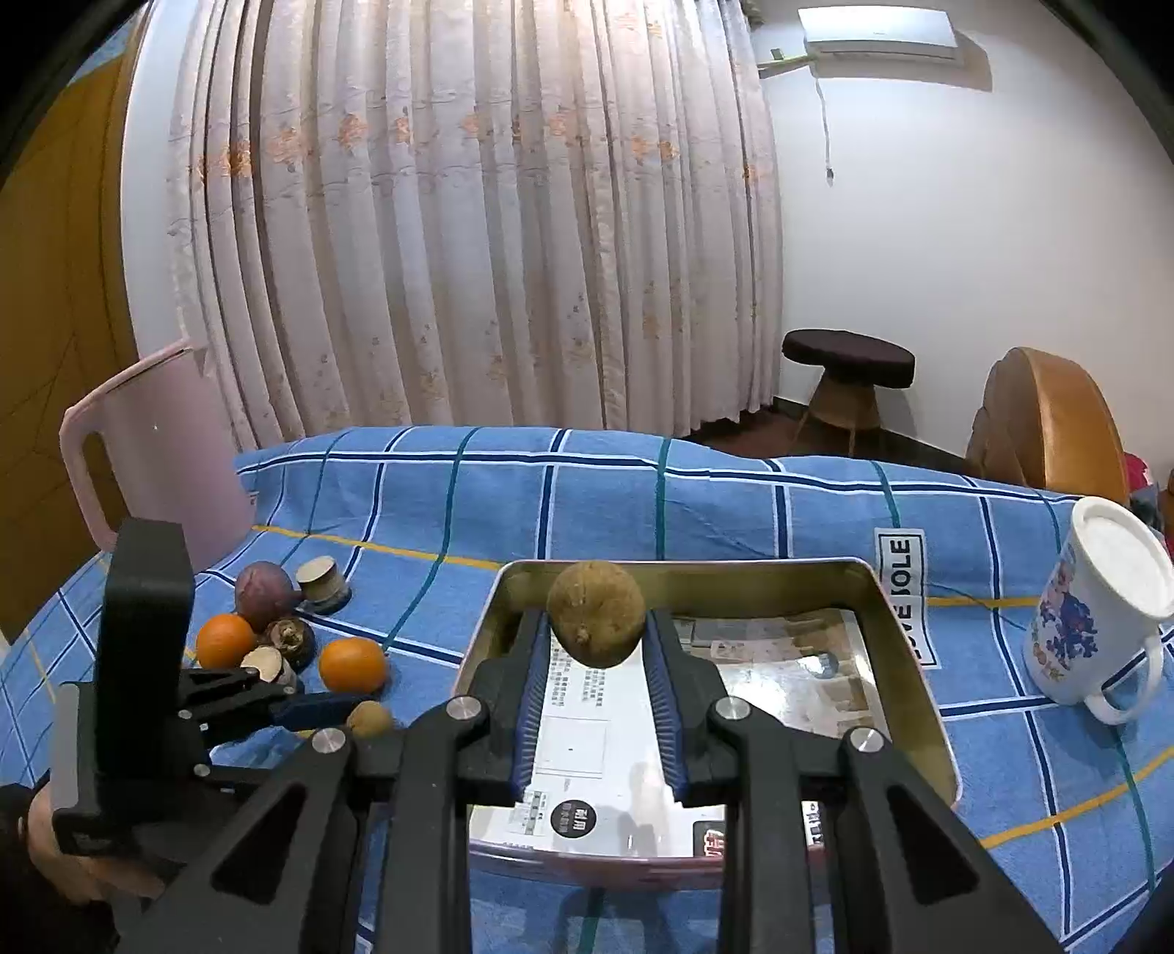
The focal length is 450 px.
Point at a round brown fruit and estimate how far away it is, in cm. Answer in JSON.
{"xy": [596, 613], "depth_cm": 11.0}
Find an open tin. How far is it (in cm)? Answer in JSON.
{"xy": [690, 569], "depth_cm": 22.6}
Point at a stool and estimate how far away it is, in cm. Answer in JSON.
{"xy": [848, 360], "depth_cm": 150.2}
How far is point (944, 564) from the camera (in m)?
0.216
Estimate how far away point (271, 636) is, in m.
0.225
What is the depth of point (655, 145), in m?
1.219
